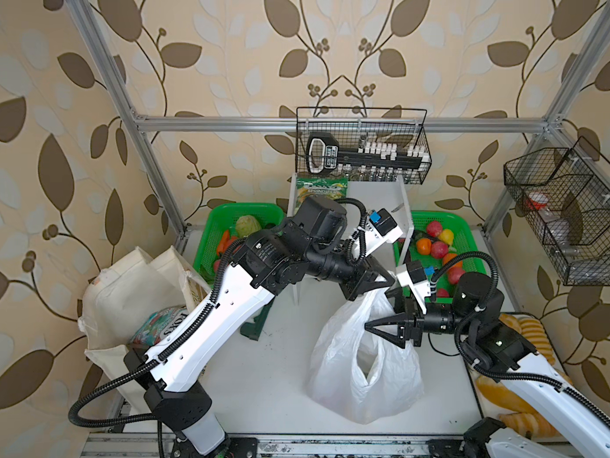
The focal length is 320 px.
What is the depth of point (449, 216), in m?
1.136
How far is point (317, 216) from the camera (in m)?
0.442
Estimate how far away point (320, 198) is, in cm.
45.2
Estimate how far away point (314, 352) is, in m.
0.784
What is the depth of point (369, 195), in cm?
82.8
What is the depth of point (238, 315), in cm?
42.9
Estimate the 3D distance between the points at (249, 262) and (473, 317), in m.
0.379
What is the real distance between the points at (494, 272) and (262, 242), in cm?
33.8
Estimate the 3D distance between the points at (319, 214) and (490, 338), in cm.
35.8
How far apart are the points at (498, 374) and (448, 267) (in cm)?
18.5
